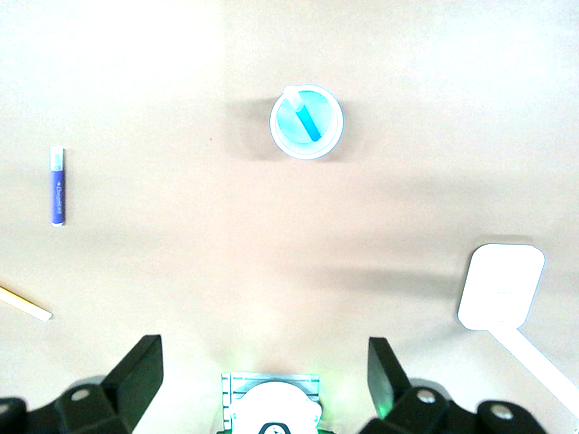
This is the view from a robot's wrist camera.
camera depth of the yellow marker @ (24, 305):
63.1 cm
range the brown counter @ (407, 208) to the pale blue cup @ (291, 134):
22.6 cm
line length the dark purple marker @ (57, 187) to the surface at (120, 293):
21.1 cm
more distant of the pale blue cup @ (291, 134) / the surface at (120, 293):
The surface at (120, 293)
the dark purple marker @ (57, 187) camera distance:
55.4 cm
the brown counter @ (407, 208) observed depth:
57.9 cm
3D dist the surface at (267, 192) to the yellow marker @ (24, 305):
49.3 cm
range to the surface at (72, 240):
59.6 cm
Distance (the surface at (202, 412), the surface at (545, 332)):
70.7 cm
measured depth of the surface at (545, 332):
66.5 cm
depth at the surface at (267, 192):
56.8 cm
